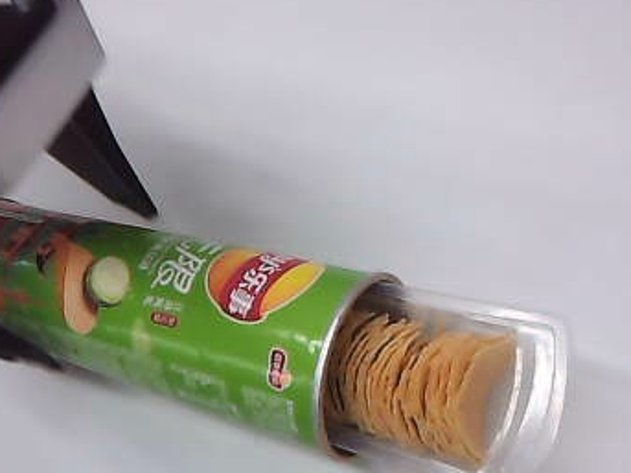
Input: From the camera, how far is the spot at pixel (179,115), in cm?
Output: 44.1 cm
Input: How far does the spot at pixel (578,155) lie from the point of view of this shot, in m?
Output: 0.340 m
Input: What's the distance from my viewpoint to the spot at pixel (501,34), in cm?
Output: 38.0 cm
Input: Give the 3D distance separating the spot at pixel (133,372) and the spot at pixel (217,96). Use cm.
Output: 17.7 cm
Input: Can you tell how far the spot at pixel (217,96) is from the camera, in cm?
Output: 43.5 cm
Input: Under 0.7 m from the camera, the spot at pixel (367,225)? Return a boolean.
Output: true
